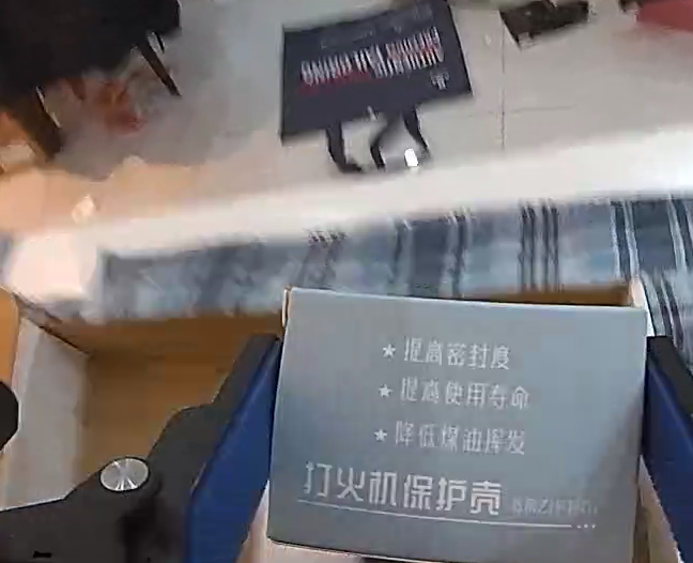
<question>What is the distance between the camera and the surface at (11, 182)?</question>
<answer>~168.9 centimeters</answer>
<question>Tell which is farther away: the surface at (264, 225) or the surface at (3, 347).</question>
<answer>the surface at (264, 225)</answer>
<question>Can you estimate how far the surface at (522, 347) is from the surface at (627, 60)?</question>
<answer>~136.3 centimeters</answer>
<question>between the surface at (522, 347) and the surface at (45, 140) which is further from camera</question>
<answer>the surface at (45, 140)</answer>
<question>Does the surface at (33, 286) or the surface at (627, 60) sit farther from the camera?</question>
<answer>the surface at (627, 60)</answer>
